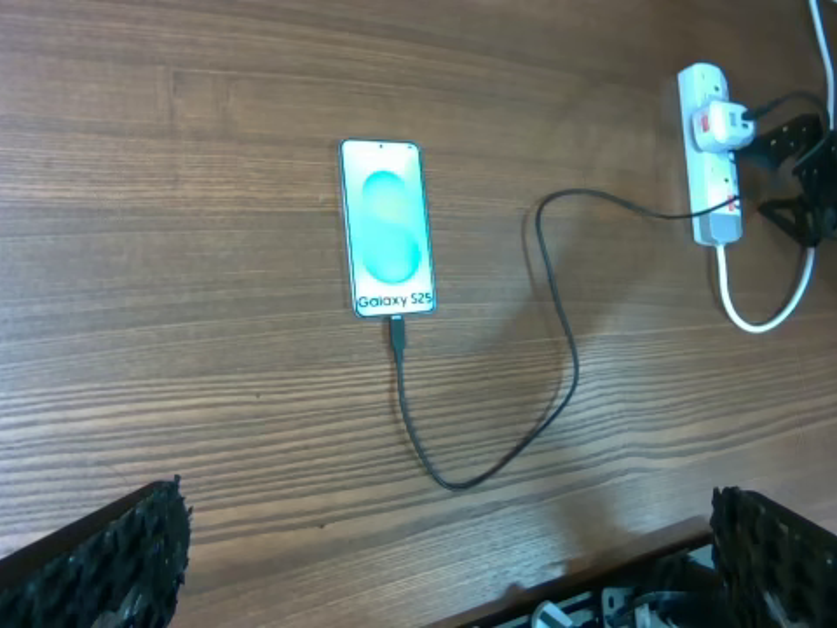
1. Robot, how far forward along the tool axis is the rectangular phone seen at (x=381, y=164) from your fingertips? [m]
The approach-axis offset between the TCP and the rectangular phone seen at (x=381, y=164) is 0.404 meters.
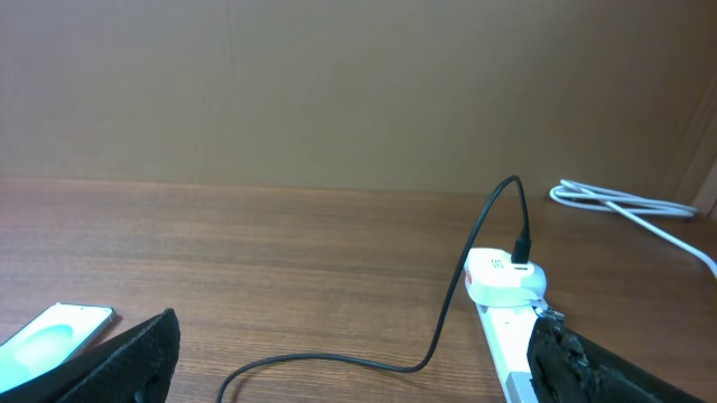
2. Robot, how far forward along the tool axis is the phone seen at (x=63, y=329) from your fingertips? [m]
The approach-axis offset between the TCP and the phone seen at (x=63, y=329) is 0.174 meters.
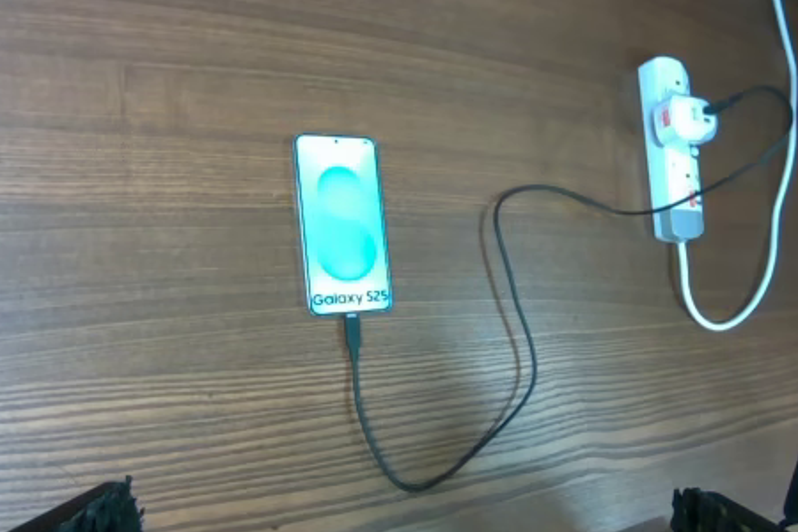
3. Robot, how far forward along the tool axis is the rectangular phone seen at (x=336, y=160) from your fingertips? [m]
The approach-axis offset between the TCP and the rectangular phone seen at (x=336, y=160) is 0.404 meters.
